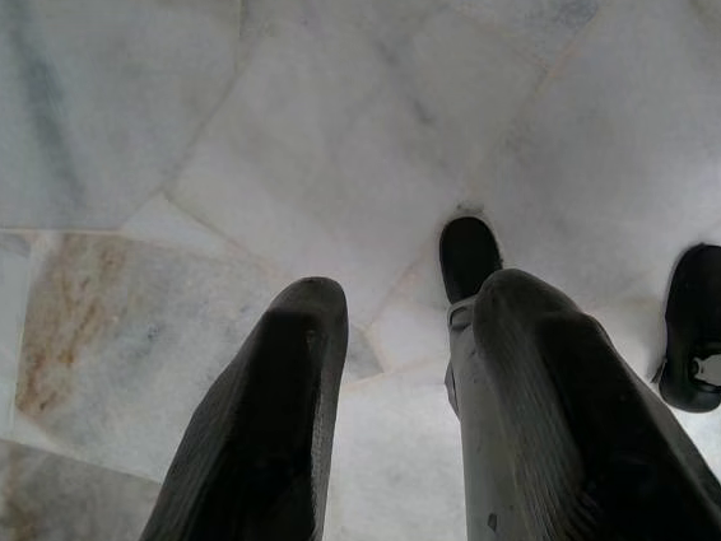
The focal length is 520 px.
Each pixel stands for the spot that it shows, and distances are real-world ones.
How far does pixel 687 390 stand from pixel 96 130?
0.812 metres

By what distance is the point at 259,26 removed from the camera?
0.652 m

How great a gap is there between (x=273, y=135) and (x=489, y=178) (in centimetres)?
27.9

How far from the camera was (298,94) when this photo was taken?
0.653 meters

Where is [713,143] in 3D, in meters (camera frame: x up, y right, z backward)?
(0.152, 0.422, -0.601)

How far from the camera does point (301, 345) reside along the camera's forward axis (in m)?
0.070

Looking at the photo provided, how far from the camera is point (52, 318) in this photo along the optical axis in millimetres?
742

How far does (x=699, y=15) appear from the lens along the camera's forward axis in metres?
0.591

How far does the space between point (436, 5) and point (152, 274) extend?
506mm

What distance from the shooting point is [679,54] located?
59.6cm

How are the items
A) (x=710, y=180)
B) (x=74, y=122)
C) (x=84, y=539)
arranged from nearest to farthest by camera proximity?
(x=710, y=180) < (x=74, y=122) < (x=84, y=539)

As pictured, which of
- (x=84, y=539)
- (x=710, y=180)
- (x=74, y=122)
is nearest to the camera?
(x=710, y=180)

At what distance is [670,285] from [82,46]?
2.673 feet

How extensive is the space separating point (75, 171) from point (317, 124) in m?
0.339

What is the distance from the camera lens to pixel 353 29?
0.637 m

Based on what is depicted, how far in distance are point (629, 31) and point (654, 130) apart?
0.399 ft

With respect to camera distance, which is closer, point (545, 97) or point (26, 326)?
point (545, 97)

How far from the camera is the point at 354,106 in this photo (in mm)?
645

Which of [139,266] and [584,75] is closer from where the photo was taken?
[584,75]

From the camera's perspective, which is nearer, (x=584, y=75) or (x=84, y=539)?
(x=584, y=75)

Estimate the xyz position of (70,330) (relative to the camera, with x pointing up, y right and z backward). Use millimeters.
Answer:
(-84, -407, -740)

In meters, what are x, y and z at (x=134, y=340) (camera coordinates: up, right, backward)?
(-0.097, -0.312, -0.727)

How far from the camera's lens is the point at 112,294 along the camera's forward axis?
2.371ft
